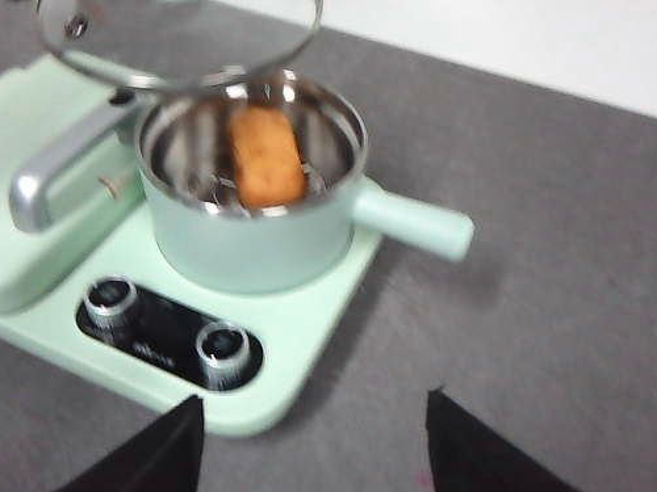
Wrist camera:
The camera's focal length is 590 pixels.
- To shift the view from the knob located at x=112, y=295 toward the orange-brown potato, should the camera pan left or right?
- Right.
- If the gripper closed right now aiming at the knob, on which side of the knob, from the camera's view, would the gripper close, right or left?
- Right.
